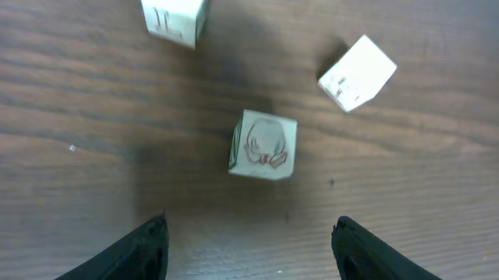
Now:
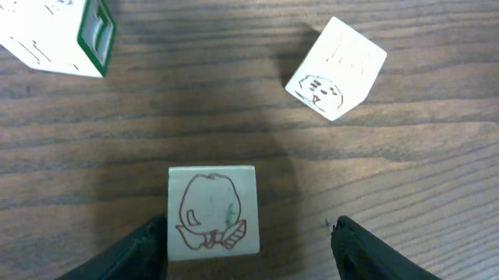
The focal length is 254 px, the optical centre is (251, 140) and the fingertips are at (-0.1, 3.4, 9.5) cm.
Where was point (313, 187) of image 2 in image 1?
[325, 154]
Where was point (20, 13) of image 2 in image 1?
out of view
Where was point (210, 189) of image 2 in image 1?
[267, 128]
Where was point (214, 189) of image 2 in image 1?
[270, 129]
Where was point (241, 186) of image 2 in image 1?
[287, 131]
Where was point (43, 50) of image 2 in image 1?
[168, 18]
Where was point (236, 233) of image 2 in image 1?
[280, 159]
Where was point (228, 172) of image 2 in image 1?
[280, 120]
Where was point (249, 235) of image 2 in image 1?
[287, 162]
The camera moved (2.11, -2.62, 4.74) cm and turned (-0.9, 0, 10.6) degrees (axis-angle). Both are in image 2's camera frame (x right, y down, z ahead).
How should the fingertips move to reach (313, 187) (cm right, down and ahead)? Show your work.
Match in image 1: (325, 154)
Lens distortion: small
With the camera's turn undone = (325, 154) rotated by (0.9, 0, -10.6) degrees = (326, 136)
Disparity in y = 136 - 187 = -51 px
Pixels from centre = 136 - 140 = -4 px
Depth = (focal length × move down - pixels from centre × move ahead) / disparity = (254 × (-2.62) - (-4) × 4.74) / (-51) = (-665.48 - (-18.96)) / (-51) = -646.52 / (-51) = 12.7 cm
Right of the camera = (x - centre x) × depth / focal length = (313 - 251) × 12.7 / 254 = 3.1 cm
Down from the camera = (y - centre y) × depth / focal length = (187 - 140) × 12.7 / 254 = 2.4 cm
From the fingertips = (right, down, depth) - fingertips = (3.1, 2.4, 12.7) - (-0.1, 3.4, 9.5) = (3.2, -1.0, 3.2) cm
Would the fingertips close on that exact spot? no
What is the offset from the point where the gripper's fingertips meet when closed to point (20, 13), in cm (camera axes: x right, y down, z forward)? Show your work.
Match in image 1: out of view, so can't triangulate
Estimated depth ≈ 8.9 cm
Right of the camera = (x - centre x) × depth / focal length = (20 - 251) × 8.9 / 254 = -8.1 cm
Down from the camera = (y - centre y) × depth / focal length = (13 - 140) × 8.9 / 254 = -4.5 cm
From the fingertips = (right, down, depth) - fingertips = (-8.1, -4.5, 8.9) - (-0.1, 3.4, 9.5) = (-8.0, -7.9, -0.6) cm
Would the fingertips close on that exact spot? no
